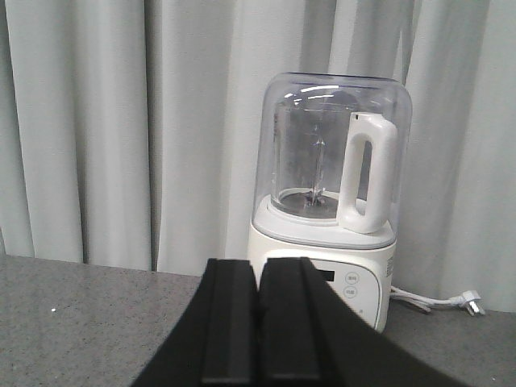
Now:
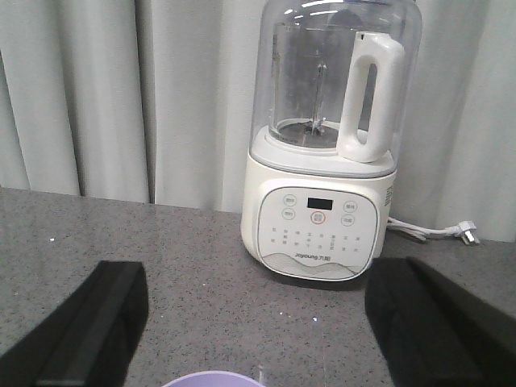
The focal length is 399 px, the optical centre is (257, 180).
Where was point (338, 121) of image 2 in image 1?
[337, 191]
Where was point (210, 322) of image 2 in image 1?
out of view
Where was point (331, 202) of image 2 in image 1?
[333, 273]
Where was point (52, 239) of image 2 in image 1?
[53, 310]
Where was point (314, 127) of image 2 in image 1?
[315, 197]
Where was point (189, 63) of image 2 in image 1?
[195, 136]
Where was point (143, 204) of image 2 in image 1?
[145, 272]
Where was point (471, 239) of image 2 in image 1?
[476, 310]
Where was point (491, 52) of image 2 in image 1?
[480, 127]
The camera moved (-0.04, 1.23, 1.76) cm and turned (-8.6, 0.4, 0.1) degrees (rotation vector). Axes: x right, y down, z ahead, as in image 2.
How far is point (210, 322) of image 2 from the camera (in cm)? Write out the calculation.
In image 1: out of view, so can't triangulate
Depth ≈ 47.7 cm
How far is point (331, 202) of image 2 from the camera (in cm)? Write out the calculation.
In image 1: (333, 273)
Lens distortion: small
Corrected for the turn = (333, 273) rotated by (8.6, -0.4, -0.1) degrees = (329, 211)
Disparity in y = 211 - 202 = 9 px, too small to triangulate
Depth ≈ 48.3 cm
